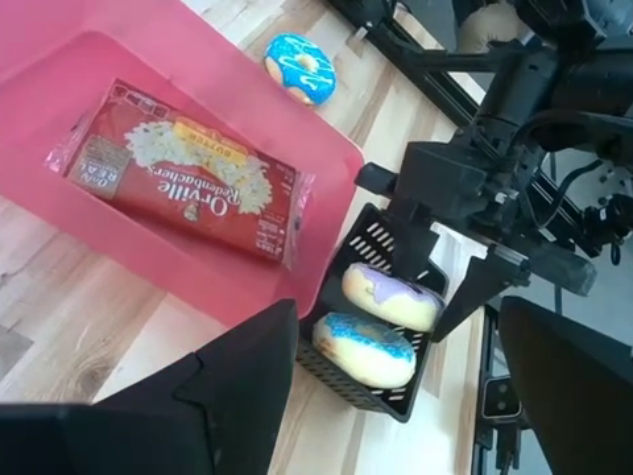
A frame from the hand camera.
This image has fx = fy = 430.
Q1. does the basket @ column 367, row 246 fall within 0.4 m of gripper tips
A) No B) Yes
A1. B

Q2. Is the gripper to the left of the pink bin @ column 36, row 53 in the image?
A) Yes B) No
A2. B

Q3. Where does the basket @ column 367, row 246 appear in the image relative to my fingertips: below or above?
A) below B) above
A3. B

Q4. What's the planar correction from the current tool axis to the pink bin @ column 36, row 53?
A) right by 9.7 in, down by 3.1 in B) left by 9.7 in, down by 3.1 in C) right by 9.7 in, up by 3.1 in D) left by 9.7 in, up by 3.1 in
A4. D

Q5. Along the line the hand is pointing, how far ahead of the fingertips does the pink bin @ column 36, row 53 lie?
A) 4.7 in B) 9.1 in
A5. B

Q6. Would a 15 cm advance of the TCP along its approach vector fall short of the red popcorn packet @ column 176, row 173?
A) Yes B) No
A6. A

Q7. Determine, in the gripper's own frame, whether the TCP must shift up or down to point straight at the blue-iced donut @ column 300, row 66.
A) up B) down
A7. A

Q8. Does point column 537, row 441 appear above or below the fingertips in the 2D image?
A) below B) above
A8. A

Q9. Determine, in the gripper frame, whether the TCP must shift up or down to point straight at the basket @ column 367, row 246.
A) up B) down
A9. B

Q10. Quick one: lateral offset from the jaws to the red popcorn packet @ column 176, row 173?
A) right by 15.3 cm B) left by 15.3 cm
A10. B

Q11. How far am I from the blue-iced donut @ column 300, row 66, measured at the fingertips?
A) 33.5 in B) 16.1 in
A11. B

